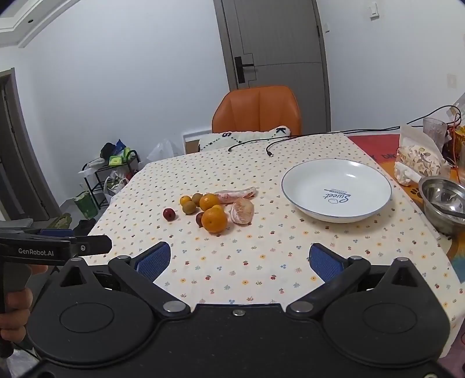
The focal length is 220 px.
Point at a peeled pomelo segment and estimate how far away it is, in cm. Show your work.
Pixel: (242, 211)
Edge pixels: (231, 207), (253, 215)
Size in pixels = sqrt((253 - 231)^2 + (215 - 207)^2) = 23 px
Physical size ≈ 4.1 cm
Distance = focal length * physical size / size in pixels = 220 * 4.1 / 23 = 39.2 cm
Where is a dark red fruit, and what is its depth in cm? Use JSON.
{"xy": [199, 218], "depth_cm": 37.7}
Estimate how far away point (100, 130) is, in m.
1.813
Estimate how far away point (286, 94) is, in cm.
96.6
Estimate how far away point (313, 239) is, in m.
0.309
